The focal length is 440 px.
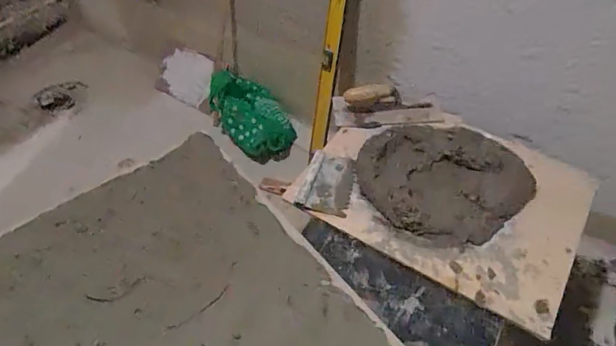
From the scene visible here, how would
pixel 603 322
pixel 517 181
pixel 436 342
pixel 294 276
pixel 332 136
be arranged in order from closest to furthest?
1. pixel 436 342
2. pixel 294 276
3. pixel 517 181
4. pixel 332 136
5. pixel 603 322

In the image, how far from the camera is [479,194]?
3.206ft

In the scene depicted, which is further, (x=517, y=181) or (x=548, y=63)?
(x=548, y=63)

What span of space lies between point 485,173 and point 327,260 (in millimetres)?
415

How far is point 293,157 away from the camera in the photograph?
181.8 centimetres

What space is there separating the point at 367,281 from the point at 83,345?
53.2 cm

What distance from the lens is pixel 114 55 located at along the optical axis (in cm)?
207.9

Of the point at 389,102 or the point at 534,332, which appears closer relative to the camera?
the point at 534,332

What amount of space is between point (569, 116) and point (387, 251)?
73.2 cm

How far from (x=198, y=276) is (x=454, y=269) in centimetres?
51.3

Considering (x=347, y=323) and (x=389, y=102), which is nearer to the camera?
(x=347, y=323)

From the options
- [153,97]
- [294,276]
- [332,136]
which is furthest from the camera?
[153,97]

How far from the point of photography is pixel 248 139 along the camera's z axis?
1.71 meters

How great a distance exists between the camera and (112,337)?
80.1cm

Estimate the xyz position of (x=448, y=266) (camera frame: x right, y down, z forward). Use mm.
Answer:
(281, 186, 883)

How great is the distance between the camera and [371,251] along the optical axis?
0.91m

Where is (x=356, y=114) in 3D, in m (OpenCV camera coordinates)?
(0.125, -0.152, 1.148)

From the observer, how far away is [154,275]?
899 millimetres

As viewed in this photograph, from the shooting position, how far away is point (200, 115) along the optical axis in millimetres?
2020

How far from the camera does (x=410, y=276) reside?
87.4cm

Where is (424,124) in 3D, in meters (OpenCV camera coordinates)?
(0.289, -0.122, 1.104)

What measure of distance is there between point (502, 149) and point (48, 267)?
1.02 metres

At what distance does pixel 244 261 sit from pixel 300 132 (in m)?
0.96
